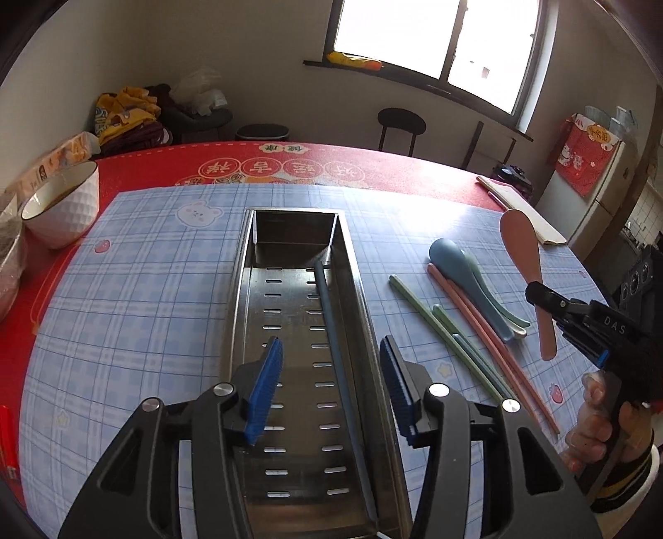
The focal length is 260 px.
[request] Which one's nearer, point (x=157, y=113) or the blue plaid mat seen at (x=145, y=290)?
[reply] The blue plaid mat seen at (x=145, y=290).
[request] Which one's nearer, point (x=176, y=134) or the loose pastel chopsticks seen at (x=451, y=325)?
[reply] The loose pastel chopsticks seen at (x=451, y=325).
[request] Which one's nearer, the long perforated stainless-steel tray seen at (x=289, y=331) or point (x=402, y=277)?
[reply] The long perforated stainless-steel tray seen at (x=289, y=331).
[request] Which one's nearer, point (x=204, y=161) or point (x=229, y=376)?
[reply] Point (x=229, y=376).
